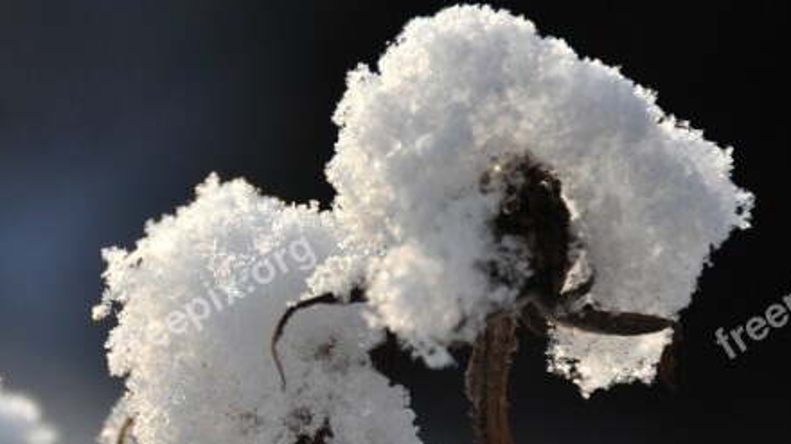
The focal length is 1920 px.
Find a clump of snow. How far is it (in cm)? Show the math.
Pixel: (500, 121)
Edges: (338, 142), (741, 225)
Apparent size = sqrt((741 - 338)**2 + (225 - 142)**2) = 411 px
True size ~ 3.6 cm
Depth = focal length * true size / apparent size = 1920 * 3.6 / 411 = 16.8 cm
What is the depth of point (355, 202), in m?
0.168
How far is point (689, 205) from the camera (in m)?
0.170
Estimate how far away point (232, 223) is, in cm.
18.9
